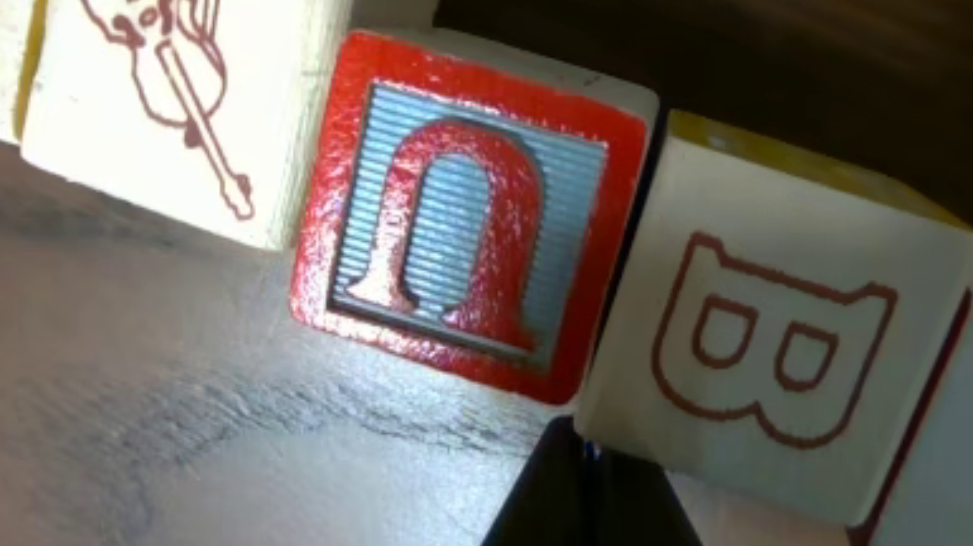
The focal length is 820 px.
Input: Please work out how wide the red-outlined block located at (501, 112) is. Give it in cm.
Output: 3.0
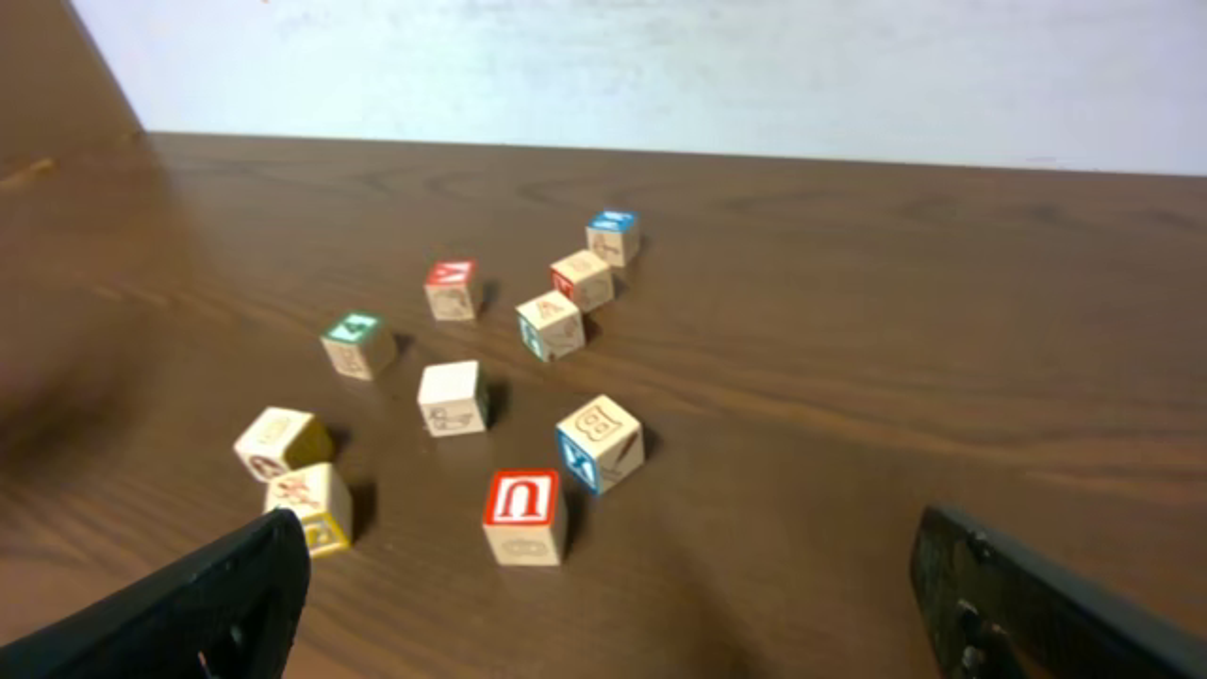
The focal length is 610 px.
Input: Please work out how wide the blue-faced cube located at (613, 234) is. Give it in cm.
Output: 3.9
